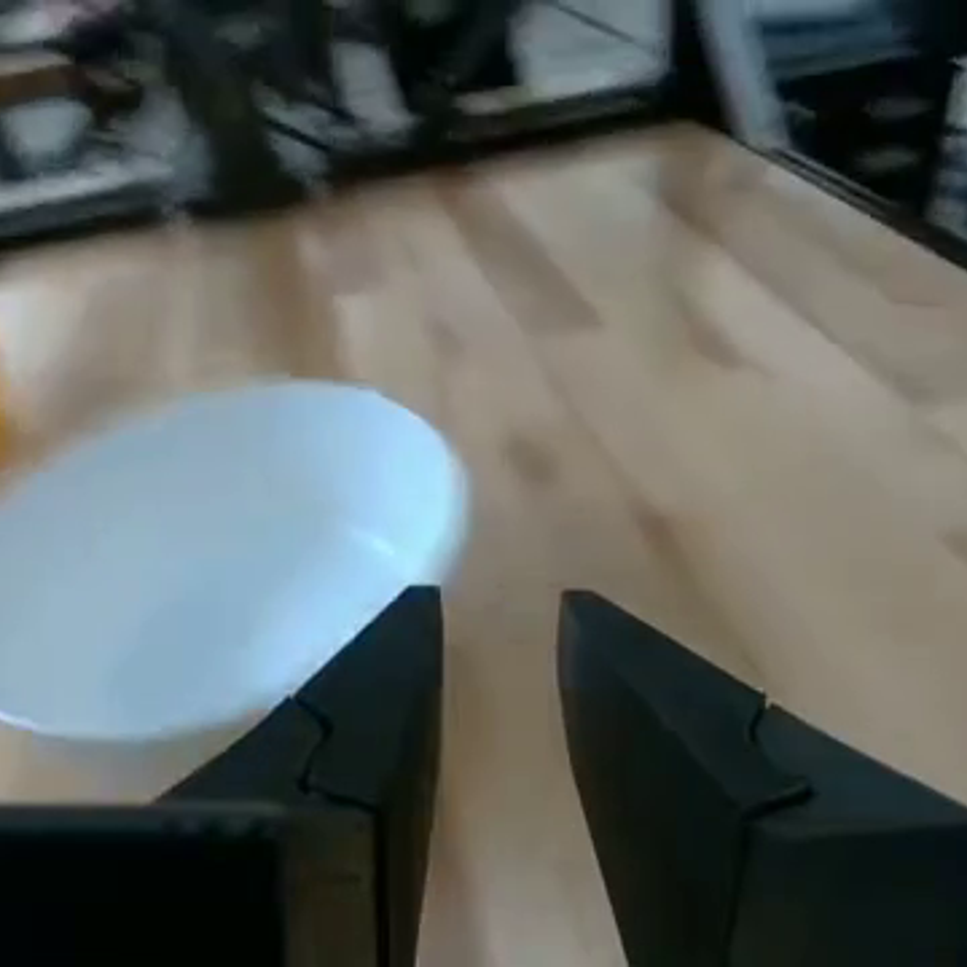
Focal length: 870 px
Prompt: Suppose a toy car drives from the white bowl at 178,568 straight to the photo's left side. Does it have to cross the middle of the photo?
Response: no

Prompt: Drag the white bowl at 178,568 horizontally toward the nearest side edge of the frame. Which of its sides is at the back, right or left?
Response: right

